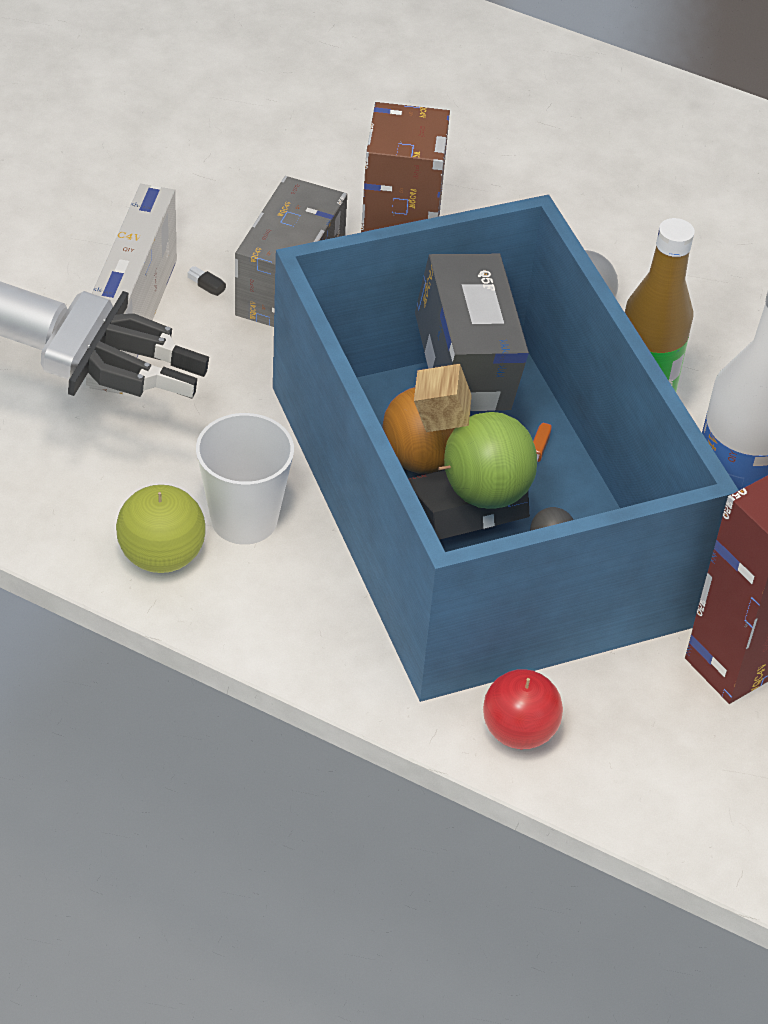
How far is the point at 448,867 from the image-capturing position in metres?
2.327

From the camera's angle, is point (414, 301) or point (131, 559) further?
point (414, 301)

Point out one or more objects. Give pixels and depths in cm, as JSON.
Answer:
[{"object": "box", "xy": [473, 325], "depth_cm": 178.9}, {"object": "plug", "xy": [542, 439], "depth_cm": 189.4}]

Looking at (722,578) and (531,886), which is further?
(531,886)

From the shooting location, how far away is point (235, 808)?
2363 mm

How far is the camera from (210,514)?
1807 millimetres

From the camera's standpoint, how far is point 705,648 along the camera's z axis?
1.721 meters

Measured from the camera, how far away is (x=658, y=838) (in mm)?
1636

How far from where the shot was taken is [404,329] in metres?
1.927

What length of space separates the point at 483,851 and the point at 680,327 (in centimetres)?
76.8

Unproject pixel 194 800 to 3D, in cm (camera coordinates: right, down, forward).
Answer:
(-21.5, 32.7, 236.7)

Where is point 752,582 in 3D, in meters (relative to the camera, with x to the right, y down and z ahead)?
(0.287, 0.055, 1.623)

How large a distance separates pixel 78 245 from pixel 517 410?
1.552 feet

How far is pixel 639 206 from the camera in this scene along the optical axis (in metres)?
2.145

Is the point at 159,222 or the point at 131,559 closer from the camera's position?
the point at 131,559

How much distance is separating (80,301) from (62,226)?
0.310 meters

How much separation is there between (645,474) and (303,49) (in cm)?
75.7

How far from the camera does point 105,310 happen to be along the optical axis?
178.9cm
